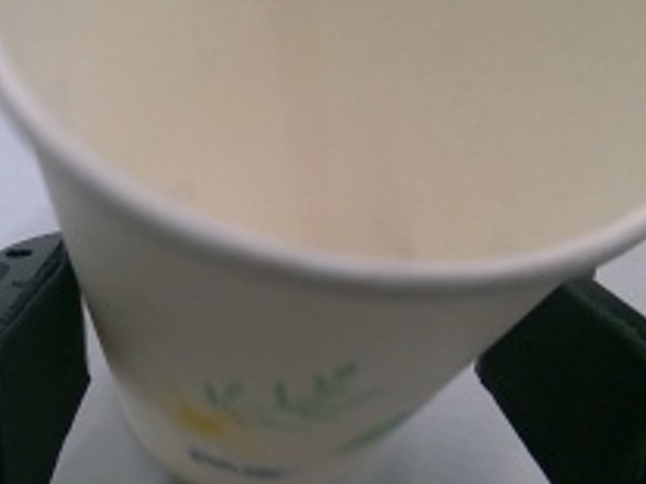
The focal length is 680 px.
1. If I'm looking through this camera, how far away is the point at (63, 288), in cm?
Around 9 centimetres
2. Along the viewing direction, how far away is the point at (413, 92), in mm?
Around 92 millimetres
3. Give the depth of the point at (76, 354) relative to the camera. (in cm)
Around 9 centimetres
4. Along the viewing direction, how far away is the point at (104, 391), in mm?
Around 120 millimetres
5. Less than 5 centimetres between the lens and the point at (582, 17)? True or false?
False
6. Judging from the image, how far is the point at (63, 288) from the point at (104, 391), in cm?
Around 4 centimetres
